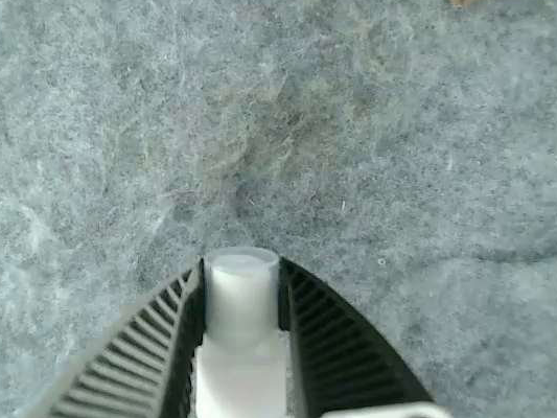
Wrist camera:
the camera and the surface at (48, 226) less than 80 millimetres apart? No
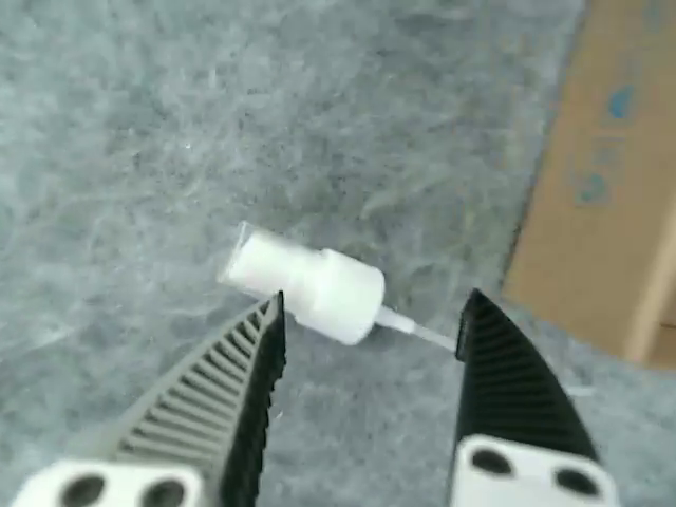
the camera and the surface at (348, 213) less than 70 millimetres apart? No
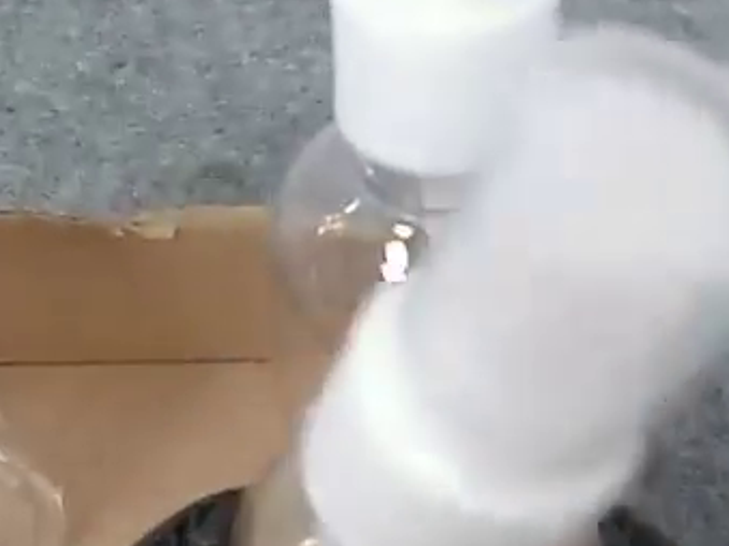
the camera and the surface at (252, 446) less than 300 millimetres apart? Yes
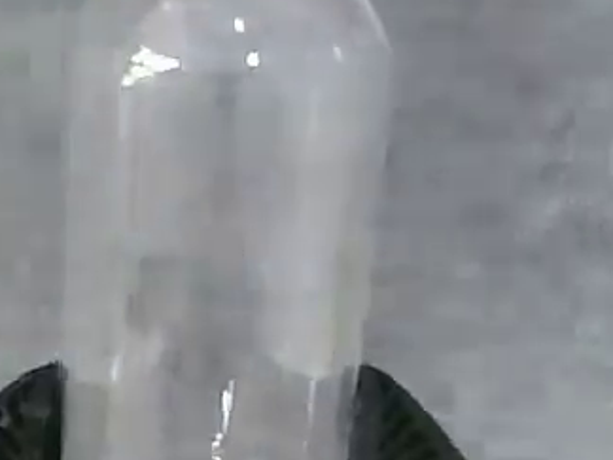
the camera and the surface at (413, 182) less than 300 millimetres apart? Yes
